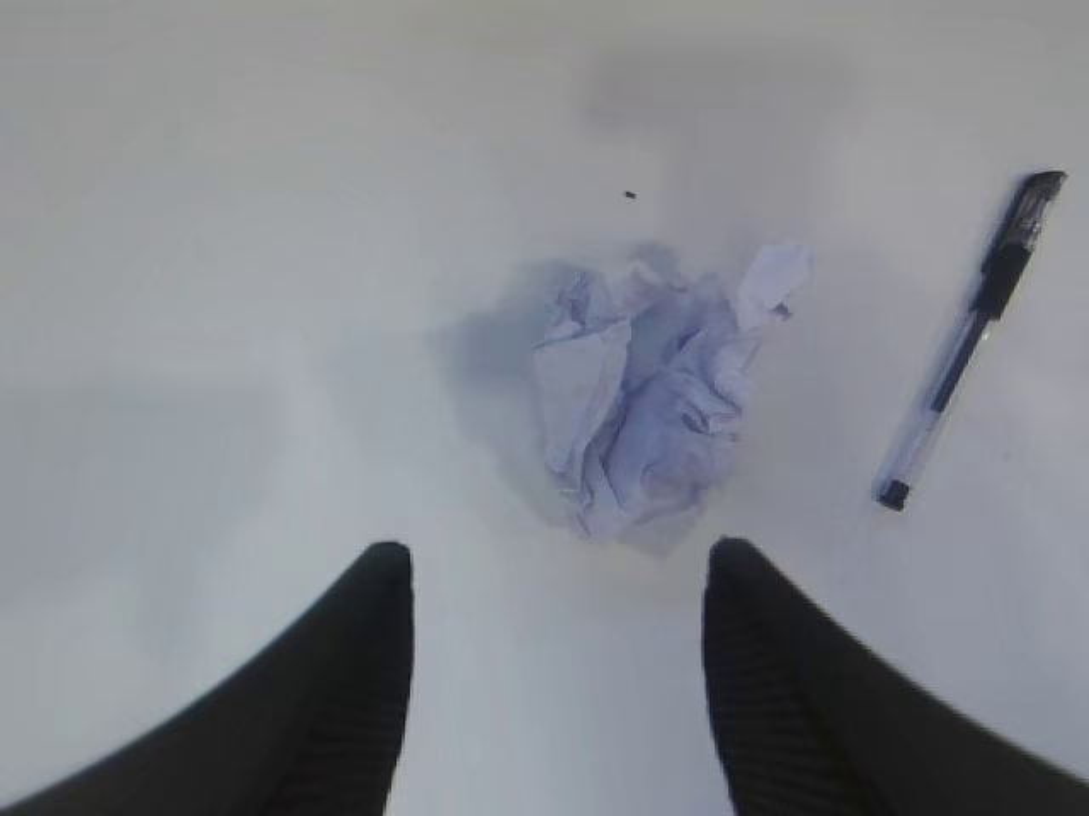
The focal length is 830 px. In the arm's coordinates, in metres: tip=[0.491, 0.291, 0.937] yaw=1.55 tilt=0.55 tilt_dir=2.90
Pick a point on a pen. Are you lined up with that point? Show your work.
Pen: at (1014, 242)
Where the gripper would land: (488, 553)
Gap right in the picture: about 0.196 m
Gap up in the picture: about 0.117 m
Picture right, in the arm's axes = (cos(yaw), sin(yaw)) = (cos(1.55), sin(1.55)) = (0.021, 1.000)
Picture up, in the arm's axes = (-sin(yaw), cos(yaw)) = (-1.000, 0.021)
Move = gap right * picture right + gap up * picture up = 0.196 * (0.021, 1.000) + 0.117 * (-1.000, 0.021) = (-0.113, 0.198) m
Target = tip + move = (0.491, 0.291) + (-0.113, 0.198) = (0.378, 0.489) m
Length of the move = sqrt((-0.113)^2 + 0.198^2) = 0.228 m
Lined up (within 0.02 m)? 0.228 >= 0.02, so no
